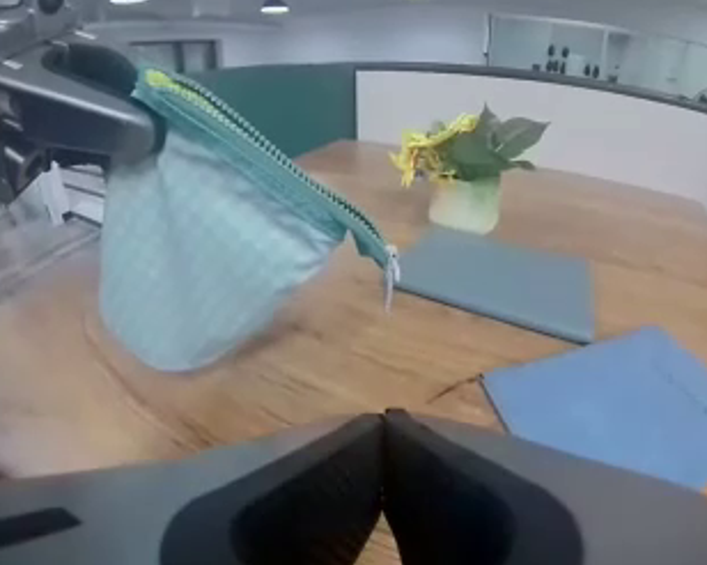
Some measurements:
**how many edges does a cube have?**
A cube has 12 edges.

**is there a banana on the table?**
No, there's no banana on the table.

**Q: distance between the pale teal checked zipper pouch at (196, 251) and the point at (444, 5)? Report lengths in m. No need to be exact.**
Somewhere around 5.18 meters.

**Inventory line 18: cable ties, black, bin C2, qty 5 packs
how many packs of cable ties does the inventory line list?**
It lists 5 packs of cable ties.

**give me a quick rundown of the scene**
A dark gripper at the upper left is holding a light teal zippered pouch over a wooden table. On the table are a grey-blue flat item, a blue flat item and a small pot of yellow flowers with green leaves. Low partition panels stand behind the table, and the jaws of the camera's own gripper show at the bottom.

